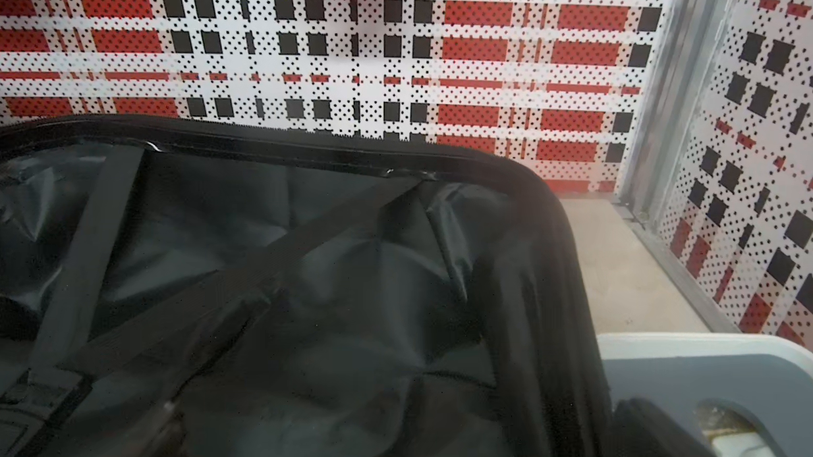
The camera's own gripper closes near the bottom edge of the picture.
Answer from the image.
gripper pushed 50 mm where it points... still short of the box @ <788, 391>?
Yes
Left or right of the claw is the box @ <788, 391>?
Right
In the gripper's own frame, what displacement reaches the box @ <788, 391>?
Right by 205 mm; down by 103 mm; forward by 103 mm
